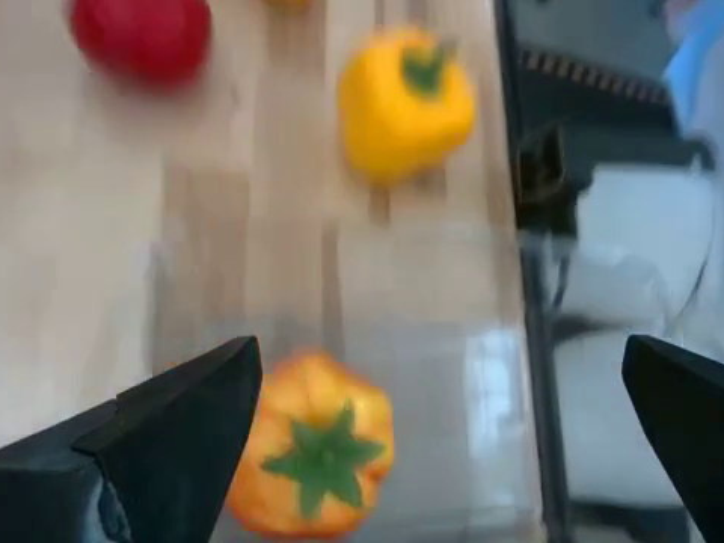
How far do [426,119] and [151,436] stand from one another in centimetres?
22.2

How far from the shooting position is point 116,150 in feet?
0.896

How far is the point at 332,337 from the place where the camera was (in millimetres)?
283

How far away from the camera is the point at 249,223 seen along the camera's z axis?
0.938 feet

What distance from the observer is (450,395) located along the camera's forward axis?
29.6cm

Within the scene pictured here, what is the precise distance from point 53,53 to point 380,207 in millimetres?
199

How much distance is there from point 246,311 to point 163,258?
0.167ft

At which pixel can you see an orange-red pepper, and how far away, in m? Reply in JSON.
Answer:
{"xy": [311, 459], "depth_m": 0.202}

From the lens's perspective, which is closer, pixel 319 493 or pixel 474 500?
pixel 319 493

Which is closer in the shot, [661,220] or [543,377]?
[543,377]

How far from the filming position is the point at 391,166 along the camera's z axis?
0.925 feet

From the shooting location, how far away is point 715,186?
0.565 meters

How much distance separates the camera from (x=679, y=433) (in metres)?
0.084

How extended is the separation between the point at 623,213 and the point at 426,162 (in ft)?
1.116

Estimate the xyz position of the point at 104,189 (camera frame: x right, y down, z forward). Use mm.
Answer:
(-134, -43, 266)

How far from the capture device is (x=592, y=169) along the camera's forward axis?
31.3cm

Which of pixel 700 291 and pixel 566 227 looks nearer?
pixel 566 227

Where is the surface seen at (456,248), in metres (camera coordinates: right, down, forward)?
(0.064, -0.016, 0.326)
